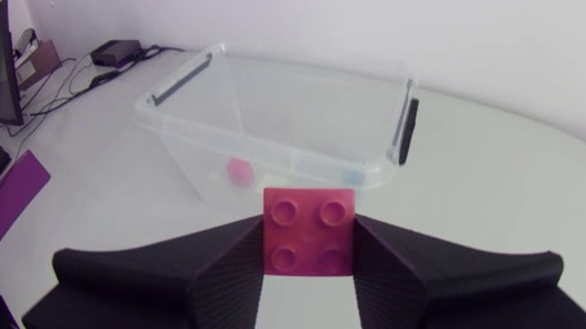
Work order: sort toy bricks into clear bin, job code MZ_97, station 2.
(1) Depth to the pink brick at (313,232), please. Answer in cm. Digits only.
Solution: 9.7
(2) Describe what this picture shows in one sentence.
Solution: A black gripper holds a pinkish-red toy brick in front of a clear plastic bin on a white table.
(3) Can you tell how far the point at (386,74) is from the camera in cm? Digits only.
Solution: 60.3
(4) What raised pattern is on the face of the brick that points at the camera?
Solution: Four round studs
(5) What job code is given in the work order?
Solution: The job code is MZ_97.
(6) How much farther into the scene does the point at (533,151) lie than the point at (265,287) in cm? Digits only.
Solution: 8.7
(7) depth of the point at (506,195)
Answer in cm. Digits only.
Solution: 35.9
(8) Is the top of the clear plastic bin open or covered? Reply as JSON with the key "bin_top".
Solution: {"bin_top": "open"}
